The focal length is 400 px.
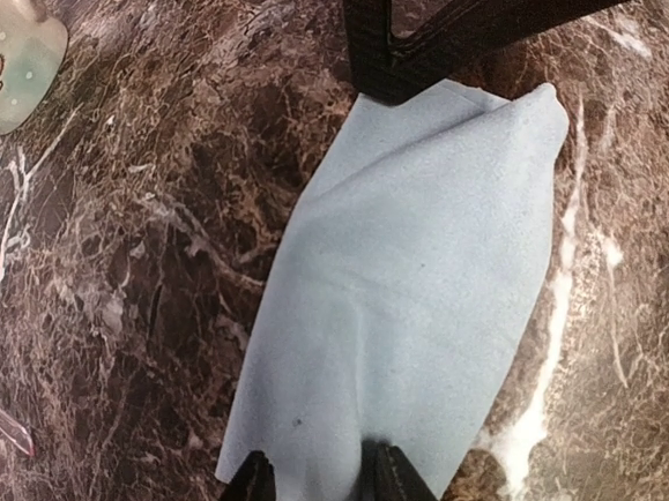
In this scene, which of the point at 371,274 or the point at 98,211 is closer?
the point at 371,274

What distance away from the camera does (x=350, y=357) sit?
100 mm

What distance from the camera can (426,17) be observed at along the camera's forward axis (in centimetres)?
11.5

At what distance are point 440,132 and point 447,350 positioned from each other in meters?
0.060

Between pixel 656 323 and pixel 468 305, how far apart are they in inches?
2.32

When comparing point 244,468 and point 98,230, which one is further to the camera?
point 98,230

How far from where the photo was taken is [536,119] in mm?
96

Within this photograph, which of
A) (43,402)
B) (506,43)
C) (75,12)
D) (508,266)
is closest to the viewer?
(506,43)

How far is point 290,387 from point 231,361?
0.020m

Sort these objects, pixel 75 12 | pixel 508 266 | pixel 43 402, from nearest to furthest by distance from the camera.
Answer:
pixel 508 266 < pixel 43 402 < pixel 75 12

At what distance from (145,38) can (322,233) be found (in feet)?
0.404

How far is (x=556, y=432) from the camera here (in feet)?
0.287

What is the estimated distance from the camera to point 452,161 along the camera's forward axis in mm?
102

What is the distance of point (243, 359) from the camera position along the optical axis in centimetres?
10.9

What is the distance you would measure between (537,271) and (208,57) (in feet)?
0.433

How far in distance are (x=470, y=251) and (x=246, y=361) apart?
6.8cm

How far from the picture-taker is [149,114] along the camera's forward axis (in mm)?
133

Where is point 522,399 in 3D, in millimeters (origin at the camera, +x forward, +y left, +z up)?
(91, -50, -39)

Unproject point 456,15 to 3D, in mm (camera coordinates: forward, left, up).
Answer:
(81, -30, 57)

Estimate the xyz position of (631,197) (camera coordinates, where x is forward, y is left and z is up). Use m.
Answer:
(0.093, -0.087, 0.015)

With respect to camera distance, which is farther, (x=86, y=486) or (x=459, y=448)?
(x=86, y=486)

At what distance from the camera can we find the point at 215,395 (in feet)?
0.358

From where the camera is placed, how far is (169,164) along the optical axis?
0.414 ft
